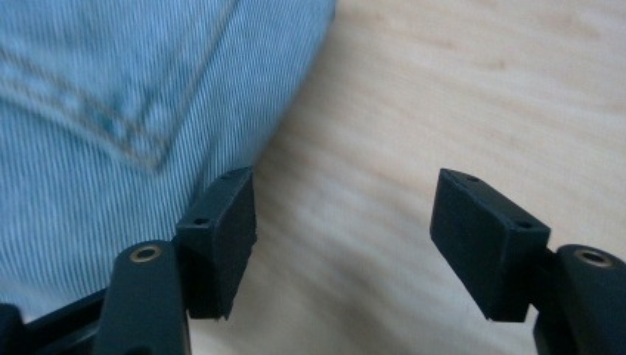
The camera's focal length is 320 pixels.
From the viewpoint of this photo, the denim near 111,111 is 11.2 cm away.
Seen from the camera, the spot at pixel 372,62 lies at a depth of 18.9 cm.
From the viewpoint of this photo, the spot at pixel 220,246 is 7.0 cm away.
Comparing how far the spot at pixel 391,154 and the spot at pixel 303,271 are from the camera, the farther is the spot at pixel 391,154.
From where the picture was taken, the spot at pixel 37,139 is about 10.4 cm away.
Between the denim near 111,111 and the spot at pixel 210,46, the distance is 4.2 cm.
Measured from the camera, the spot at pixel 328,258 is 13.2 cm away.
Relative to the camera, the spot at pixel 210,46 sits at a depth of 12.1 cm.
